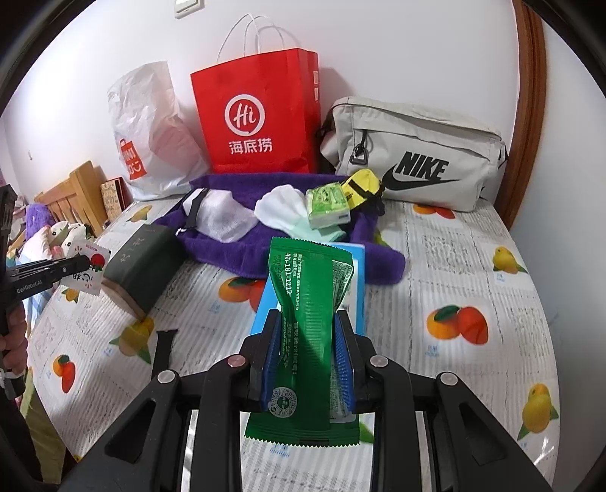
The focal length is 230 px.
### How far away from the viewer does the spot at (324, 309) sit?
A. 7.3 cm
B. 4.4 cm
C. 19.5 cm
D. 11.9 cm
D

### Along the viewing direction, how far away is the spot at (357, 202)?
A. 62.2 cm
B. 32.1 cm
B

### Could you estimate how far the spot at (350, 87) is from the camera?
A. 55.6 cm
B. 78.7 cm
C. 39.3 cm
C

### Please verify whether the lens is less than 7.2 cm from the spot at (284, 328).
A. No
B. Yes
A

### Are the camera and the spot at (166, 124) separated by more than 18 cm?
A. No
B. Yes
B

